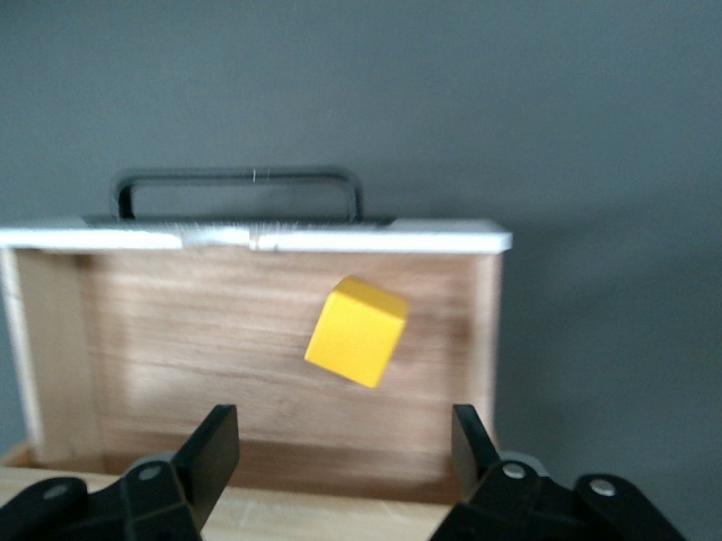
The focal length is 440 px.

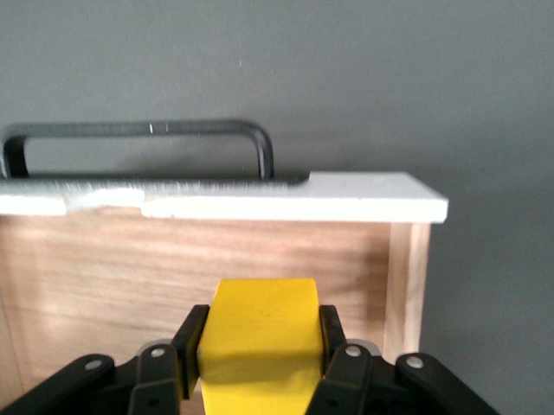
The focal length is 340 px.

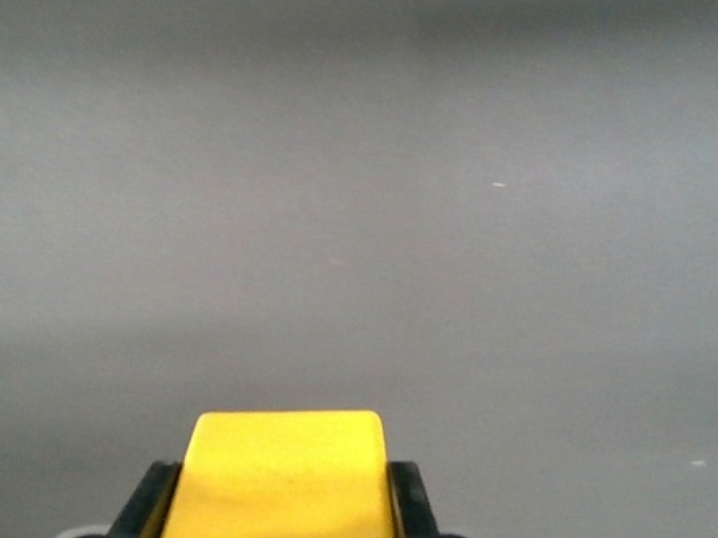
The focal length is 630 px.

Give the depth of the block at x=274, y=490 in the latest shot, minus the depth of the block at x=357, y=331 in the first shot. -4.7 inches.
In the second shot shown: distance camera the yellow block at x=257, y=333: 5.4 inches.
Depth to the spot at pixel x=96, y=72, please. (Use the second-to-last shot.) 12.5 inches.
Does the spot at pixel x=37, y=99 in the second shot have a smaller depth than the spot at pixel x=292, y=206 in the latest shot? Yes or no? Yes.
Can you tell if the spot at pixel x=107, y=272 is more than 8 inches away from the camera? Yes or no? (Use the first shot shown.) Yes.
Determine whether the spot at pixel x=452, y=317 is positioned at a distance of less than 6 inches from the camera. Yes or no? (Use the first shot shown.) No.
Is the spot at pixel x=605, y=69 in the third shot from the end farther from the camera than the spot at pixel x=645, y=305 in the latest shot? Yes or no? No.
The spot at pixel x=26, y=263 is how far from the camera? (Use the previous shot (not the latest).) 9.4 inches.
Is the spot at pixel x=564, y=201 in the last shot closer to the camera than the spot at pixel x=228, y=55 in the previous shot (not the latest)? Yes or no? No.
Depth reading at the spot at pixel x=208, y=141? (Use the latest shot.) 17.8 inches.
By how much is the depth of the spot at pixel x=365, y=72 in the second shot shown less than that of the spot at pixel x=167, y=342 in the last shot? 6.9 inches.
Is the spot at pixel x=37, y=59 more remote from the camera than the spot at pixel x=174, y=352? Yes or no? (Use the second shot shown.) Yes.
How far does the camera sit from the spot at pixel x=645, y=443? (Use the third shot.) 18.9 inches.
